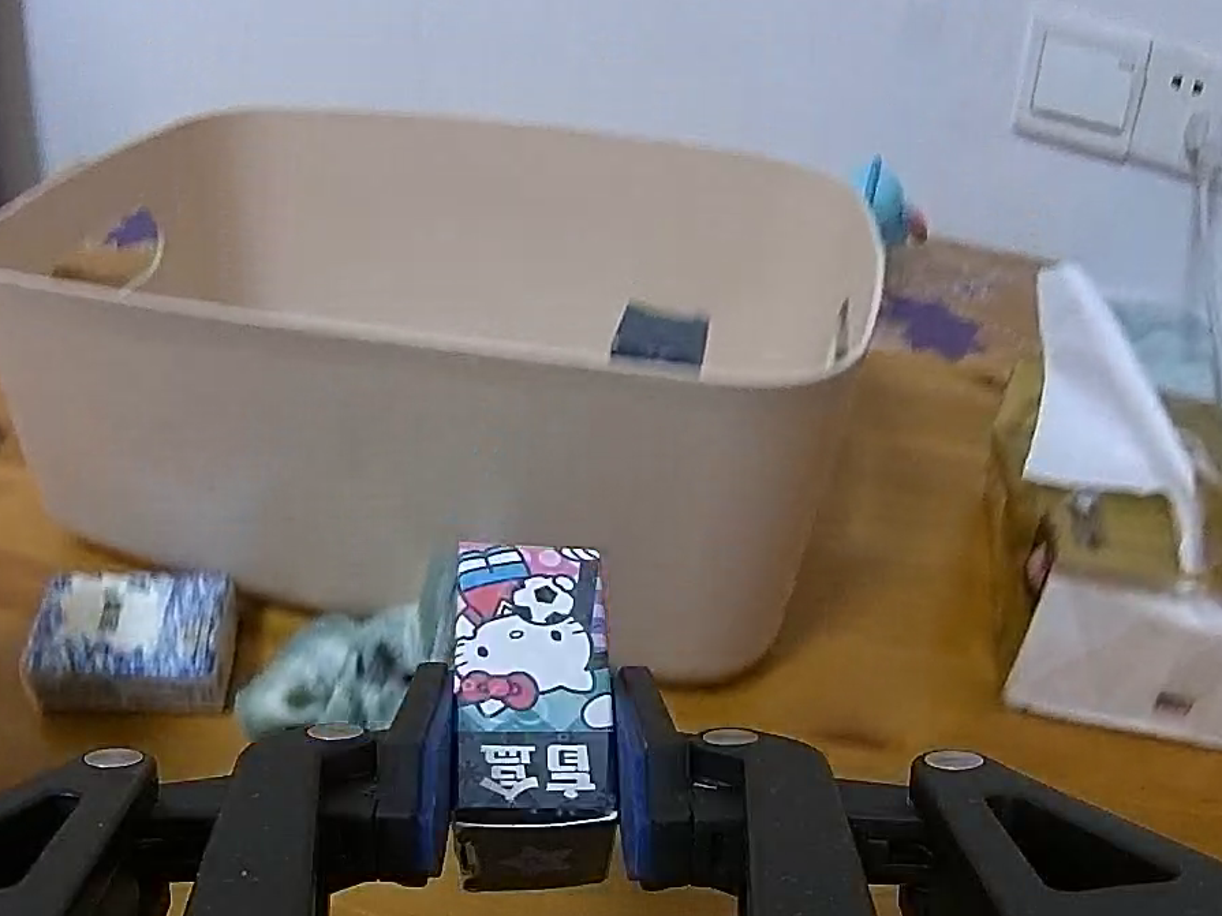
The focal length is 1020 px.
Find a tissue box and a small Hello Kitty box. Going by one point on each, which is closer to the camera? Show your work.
Tissue box: pixel (116, 640), depth ~ 29.0 cm
Small Hello Kitty box: pixel (533, 683), depth ~ 12.4 cm
Depths: 12.4 < 29.0
Answer: small Hello Kitty box
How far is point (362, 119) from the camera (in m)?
0.43
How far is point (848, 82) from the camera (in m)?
0.63
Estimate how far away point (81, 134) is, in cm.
78.7
